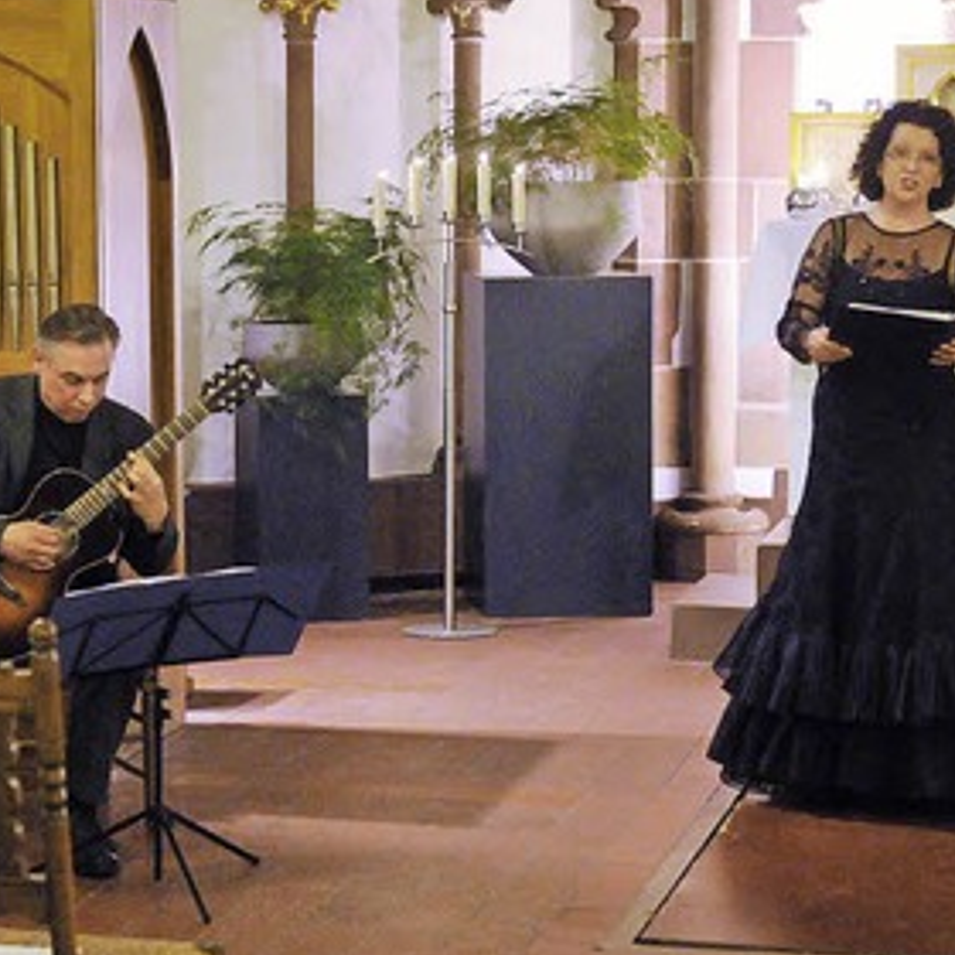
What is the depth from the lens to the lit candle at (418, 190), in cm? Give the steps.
Opposite edges: (423, 157), (412, 223)
Real span across the view ≈ 21.8 cm
Apparent span = √((423 - 412)² + (223 - 157)²) = 67 px
Focal length ≈ 2950 px
Depth = focal length · real span / apparent span = 2950 · 21.8 / 67 = 959.9 cm
